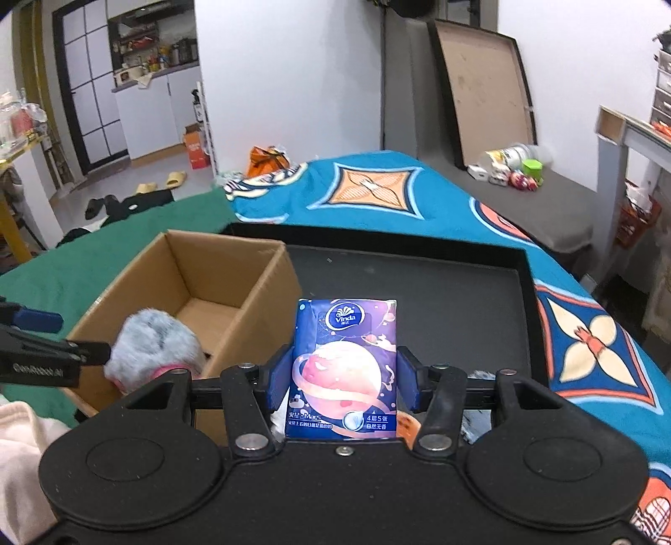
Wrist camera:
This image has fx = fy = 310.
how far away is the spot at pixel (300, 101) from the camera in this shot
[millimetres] 1358 millimetres
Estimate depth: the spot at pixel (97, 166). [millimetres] 2278 millimetres
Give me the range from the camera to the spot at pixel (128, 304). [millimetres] 251 millimetres
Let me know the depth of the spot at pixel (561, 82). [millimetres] 599 millimetres
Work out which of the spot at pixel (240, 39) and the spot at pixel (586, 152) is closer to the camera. the spot at pixel (586, 152)
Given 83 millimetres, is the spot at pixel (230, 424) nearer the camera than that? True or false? true
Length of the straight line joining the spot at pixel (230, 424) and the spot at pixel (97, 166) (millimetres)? 3506 millimetres
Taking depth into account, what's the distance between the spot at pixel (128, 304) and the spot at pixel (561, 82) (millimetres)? 1065 millimetres
